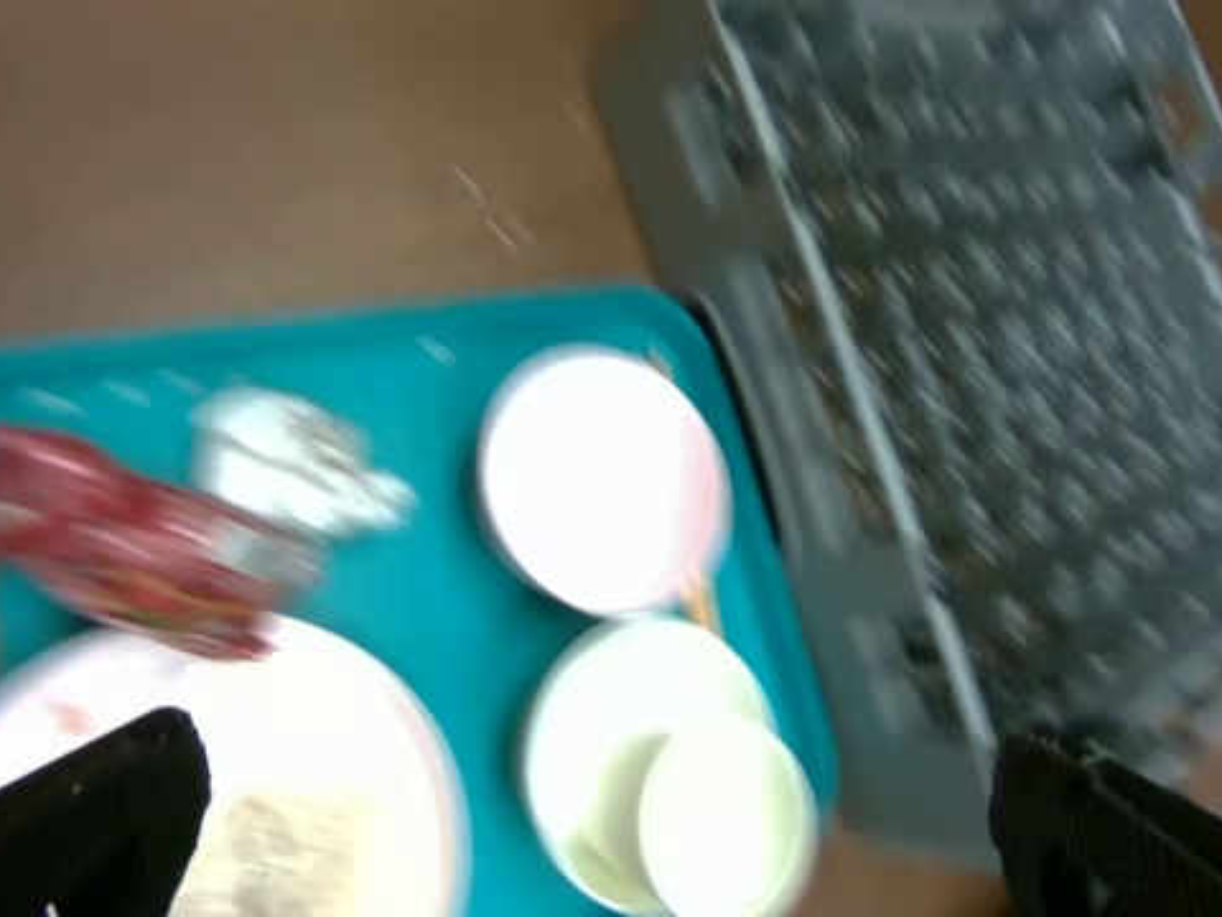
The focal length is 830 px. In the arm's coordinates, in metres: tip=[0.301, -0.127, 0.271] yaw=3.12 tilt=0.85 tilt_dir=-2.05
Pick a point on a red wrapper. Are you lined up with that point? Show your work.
Red wrapper: at (154, 559)
Spot straight below the gripper: (285, 715)
Gap right in the picture ≈ -0.055 m
Gap up in the picture ≈ 0.056 m
Picture right, in the arm's axes = (cos(yaw), sin(yaw)) = (cos(3.12), sin(3.12)) = (-1.000, 0.022)
Picture up, in the arm's axes = (-sin(yaw), cos(yaw)) = (-0.022, -1.000)
Move = gap right × picture right + gap up × picture up = -0.055 × (-1.000, 0.022) + 0.056 × (-0.022, -1.000) = (0.054, -0.057) m
Goal = tip + move = (0.301, -0.127) + (0.054, -0.057) = (0.355, -0.184) m
Distance to move = √(0.054² + (-0.057)²) = 0.079 m
Lined up (within 0.02 m)? 0.079 ≥ 0.02, so no
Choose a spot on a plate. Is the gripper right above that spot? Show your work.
Plate: at (329, 755)
Spot straight below the gripper: (285, 715)
Gap right in the picture ≈ 0.018 m
Gap up in the picture ≈ -0.016 m
Picture right, in the arm's axes = (cos(yaw), sin(yaw)) = (cos(3.12), sin(3.12)) = (-1.000, 0.022)
Picture up, in the arm's axes = (-sin(yaw), cos(yaw)) = (-0.022, -1.000)
Move = gap right × picture right + gap up × picture up = 0.018 × (-1.000, 0.022) + (-0.016) × (-0.022, -1.000) = (-0.018, 0.016) m
Goal = tip + move = (0.301, -0.127) + (-0.018, 0.016) = (0.283, -0.111) m
Distance to move = √((-0.018)² + 0.016²) = 0.024 m
Lined up (within 0.02 m)? 0.024 ≥ 0.02, so no
